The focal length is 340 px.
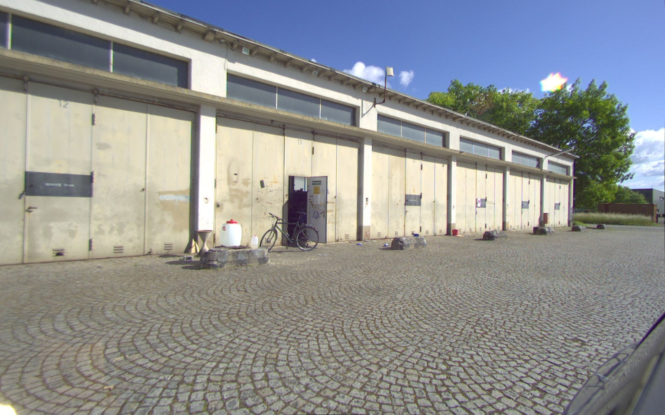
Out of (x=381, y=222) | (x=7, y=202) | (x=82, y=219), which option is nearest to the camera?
(x=7, y=202)

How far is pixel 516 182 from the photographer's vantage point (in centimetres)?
2125

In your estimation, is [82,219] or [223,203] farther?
[223,203]

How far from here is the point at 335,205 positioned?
11965 mm

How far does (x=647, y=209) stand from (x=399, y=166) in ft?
168

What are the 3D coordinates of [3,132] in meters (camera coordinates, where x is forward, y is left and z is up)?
(6.62, 6.24, 1.31)

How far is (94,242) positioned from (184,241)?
1.89 metres

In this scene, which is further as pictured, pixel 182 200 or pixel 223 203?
pixel 223 203

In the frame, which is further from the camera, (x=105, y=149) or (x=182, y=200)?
(x=182, y=200)

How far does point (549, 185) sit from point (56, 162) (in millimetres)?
27726

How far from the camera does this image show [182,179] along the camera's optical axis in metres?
8.74

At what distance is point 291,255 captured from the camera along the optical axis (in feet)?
29.6

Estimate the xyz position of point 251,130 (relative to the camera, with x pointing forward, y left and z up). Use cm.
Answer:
(992, 221, 203)

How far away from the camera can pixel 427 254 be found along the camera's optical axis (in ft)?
31.5

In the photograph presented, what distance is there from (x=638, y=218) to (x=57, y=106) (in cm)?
5633

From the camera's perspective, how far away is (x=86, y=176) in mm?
7442

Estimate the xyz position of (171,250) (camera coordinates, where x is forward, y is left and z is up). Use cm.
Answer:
(856, 389, -112)

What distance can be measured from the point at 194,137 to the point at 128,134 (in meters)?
1.51

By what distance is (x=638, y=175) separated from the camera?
103ft

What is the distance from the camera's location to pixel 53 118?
23.3ft

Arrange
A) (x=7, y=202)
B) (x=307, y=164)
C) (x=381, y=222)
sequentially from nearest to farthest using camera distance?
(x=7, y=202)
(x=307, y=164)
(x=381, y=222)

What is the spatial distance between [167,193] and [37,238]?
8.61 feet

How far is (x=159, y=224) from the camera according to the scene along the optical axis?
841cm
